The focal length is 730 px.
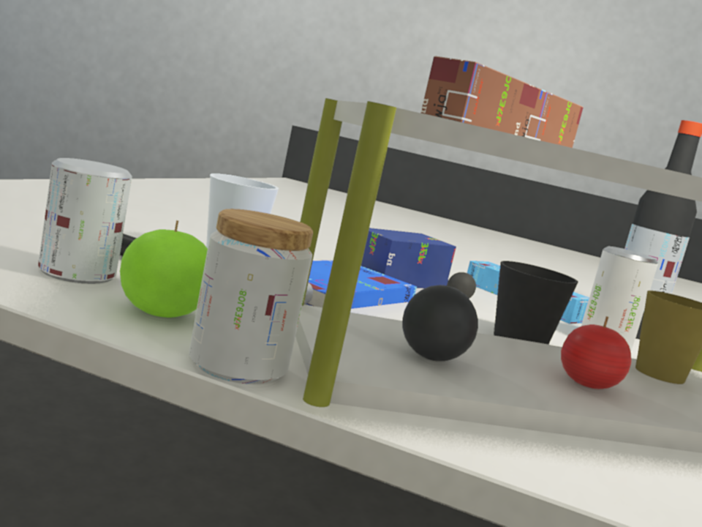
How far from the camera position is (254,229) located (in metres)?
0.521

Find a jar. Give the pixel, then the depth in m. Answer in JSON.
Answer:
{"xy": [251, 296], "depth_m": 0.527}

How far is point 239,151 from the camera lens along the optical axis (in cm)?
326.9

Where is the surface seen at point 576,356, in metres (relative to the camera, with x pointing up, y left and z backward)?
(-0.082, -0.200, -0.651)

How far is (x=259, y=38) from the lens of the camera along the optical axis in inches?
125.03

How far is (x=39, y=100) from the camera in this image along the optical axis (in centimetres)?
334.8

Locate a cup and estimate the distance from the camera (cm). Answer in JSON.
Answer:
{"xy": [531, 301], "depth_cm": 80.8}

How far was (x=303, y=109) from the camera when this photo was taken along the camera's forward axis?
3.202 meters

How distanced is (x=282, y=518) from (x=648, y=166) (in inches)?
49.54

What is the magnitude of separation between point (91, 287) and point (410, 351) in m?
0.309

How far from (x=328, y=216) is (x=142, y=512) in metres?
0.716

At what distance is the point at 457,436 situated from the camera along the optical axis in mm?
537

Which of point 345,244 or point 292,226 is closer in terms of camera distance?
point 345,244

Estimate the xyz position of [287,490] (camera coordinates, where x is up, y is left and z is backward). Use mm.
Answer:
(-526, 148, -1696)

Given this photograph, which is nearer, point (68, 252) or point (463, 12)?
point (68, 252)

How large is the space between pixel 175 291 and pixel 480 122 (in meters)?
0.289

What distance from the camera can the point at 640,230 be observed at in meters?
1.003

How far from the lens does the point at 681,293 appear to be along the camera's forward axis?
1.579 metres

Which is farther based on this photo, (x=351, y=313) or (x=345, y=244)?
(x=351, y=313)
